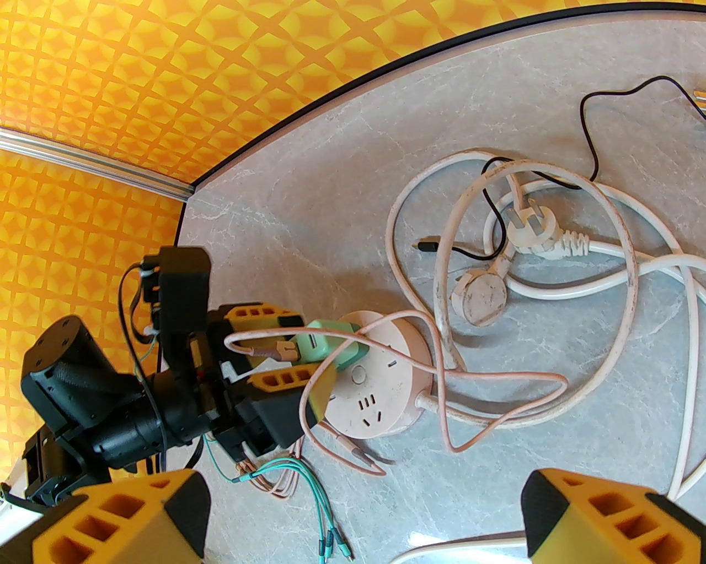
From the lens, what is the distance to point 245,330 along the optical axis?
0.28 meters

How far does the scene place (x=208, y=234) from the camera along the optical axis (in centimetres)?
59.2

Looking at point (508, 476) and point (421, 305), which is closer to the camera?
point (508, 476)

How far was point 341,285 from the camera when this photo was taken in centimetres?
35.3

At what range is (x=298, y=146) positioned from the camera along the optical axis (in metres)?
0.45

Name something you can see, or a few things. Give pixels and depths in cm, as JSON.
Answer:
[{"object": "socket", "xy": [380, 396], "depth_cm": 26.5}, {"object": "plug", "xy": [331, 341], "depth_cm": 26.4}]

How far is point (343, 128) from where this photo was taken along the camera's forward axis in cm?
39.6

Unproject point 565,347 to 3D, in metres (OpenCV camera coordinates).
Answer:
(0.133, 0.028, 0.209)

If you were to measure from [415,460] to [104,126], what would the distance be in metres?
0.70

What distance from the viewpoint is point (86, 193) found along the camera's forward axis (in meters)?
0.58

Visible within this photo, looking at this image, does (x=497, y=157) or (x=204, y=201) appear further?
(x=204, y=201)

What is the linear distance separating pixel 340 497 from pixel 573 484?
277 mm

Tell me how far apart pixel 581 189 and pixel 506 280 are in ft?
0.29

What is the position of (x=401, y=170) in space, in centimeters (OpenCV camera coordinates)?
(4.1, -12.2, 32.6)

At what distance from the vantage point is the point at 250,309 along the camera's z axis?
0.29 metres

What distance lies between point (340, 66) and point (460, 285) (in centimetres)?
33.2

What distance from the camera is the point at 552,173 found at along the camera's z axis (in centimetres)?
21.0

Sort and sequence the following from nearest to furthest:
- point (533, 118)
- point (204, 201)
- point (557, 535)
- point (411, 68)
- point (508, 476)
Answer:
point (557, 535), point (508, 476), point (533, 118), point (411, 68), point (204, 201)
